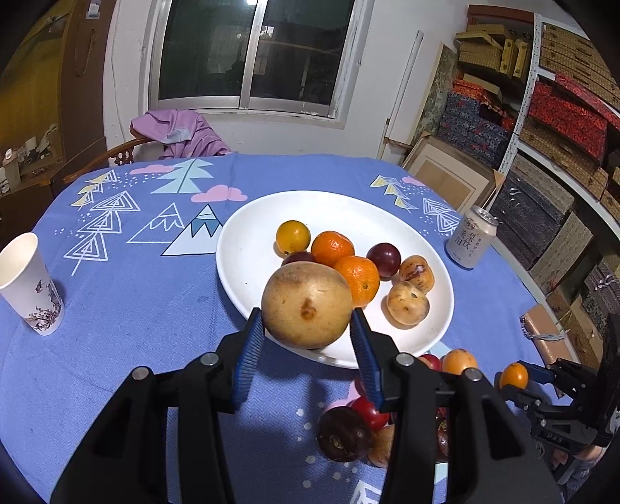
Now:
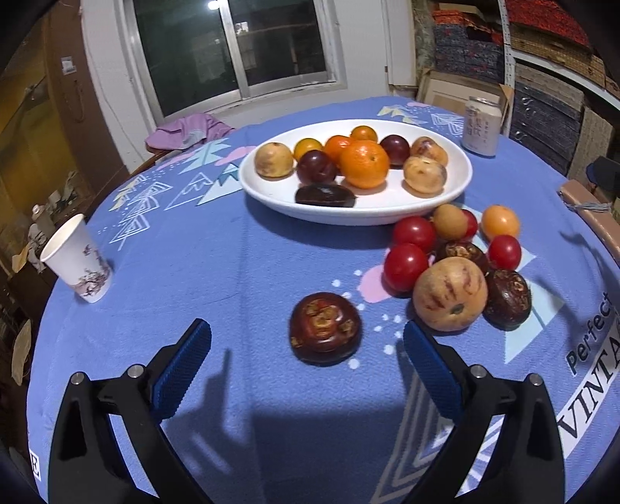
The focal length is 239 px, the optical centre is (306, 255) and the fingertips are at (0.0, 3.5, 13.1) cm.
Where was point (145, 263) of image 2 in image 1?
[100, 315]
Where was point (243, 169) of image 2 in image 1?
[221, 242]
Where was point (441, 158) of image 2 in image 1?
[428, 286]
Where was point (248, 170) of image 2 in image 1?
[226, 245]
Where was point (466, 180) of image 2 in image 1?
[446, 325]
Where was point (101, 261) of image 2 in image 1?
[53, 296]
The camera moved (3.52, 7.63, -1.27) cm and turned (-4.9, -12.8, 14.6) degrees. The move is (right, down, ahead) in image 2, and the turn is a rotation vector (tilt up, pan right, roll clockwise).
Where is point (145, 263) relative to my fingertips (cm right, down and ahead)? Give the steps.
Same point in image 1: (100, 315)
Lens distortion: too large to triangulate
Depth by eye ≈ 21.6 cm
Right of the camera ≈ -17.4 cm
Down from the camera ≈ 0.8 cm
Offset = (right, down, depth) - fingertips = (-17.4, 0.8, 21.6) - (0.0, 3.5, 13.1) = (-17.4, -2.7, 8.5) cm
Is that point where the fingertips would close? no
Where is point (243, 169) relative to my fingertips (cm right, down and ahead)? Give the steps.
Same point in image 1: (221, 242)
Lens distortion: too large to triangulate
Depth by eye ≈ 24.0 cm
Right of the camera ≈ -6.8 cm
Down from the camera ≈ -9.4 cm
Offset = (right, down, depth) - fingertips = (-6.8, -9.4, 24.0) - (0.0, 3.5, 13.1) = (-6.8, -12.9, 10.9) cm
Is that point where the fingertips would close? no
